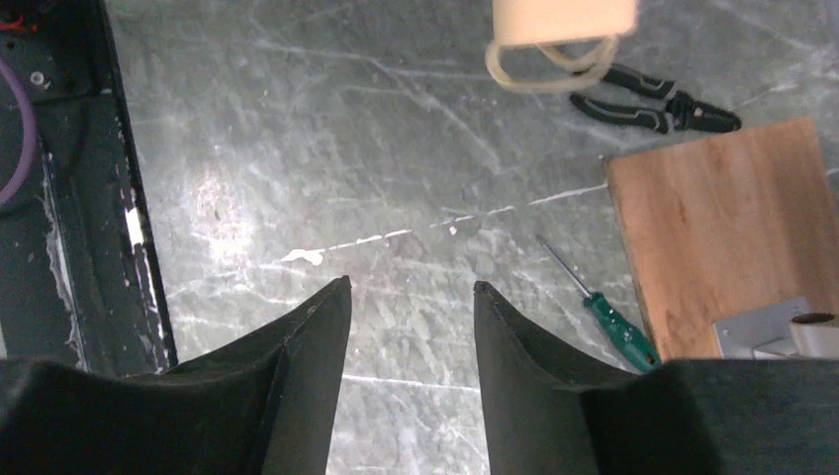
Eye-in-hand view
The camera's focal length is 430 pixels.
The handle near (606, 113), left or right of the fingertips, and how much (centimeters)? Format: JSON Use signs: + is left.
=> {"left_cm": -17.6}
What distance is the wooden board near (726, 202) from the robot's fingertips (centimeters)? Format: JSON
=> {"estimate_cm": 39.9}
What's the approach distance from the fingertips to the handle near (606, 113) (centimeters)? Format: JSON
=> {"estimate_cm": 27.1}
